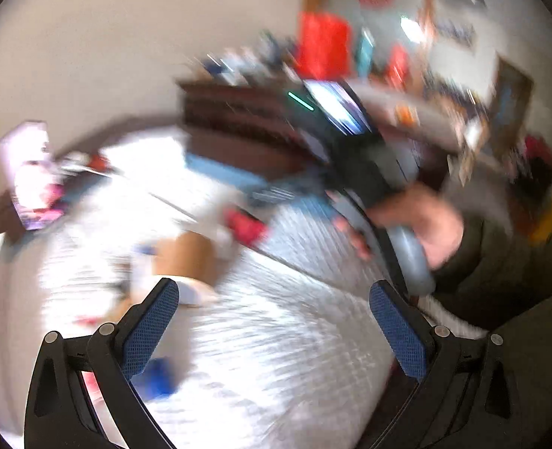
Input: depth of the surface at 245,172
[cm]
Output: 34.1 centimetres or so.
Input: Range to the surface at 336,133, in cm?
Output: Roughly 17.4 centimetres from the viewpoint.
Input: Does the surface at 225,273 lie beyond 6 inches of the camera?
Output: yes
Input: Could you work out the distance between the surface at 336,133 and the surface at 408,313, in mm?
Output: 147 millimetres
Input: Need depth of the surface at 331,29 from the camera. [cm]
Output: Somewhere near 66.0 centimetres.
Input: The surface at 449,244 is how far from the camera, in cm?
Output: Roughly 15.7 centimetres from the viewpoint.
